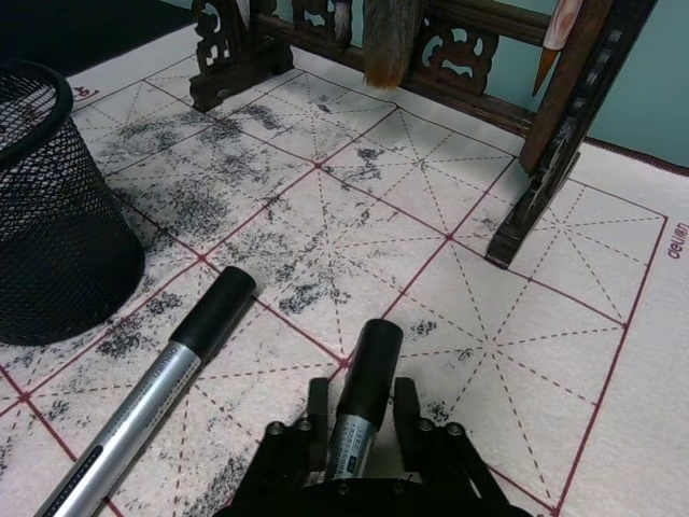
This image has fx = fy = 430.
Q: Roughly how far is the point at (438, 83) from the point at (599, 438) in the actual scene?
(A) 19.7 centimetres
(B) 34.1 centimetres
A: A
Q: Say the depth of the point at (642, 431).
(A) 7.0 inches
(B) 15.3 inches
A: A
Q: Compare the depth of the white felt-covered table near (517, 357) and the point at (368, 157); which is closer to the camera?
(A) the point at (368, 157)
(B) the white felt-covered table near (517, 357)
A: B
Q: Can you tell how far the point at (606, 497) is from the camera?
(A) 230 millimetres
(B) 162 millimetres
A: B
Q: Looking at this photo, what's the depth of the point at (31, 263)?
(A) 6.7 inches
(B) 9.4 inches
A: A
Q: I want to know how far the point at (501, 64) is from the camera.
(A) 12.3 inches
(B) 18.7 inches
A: A
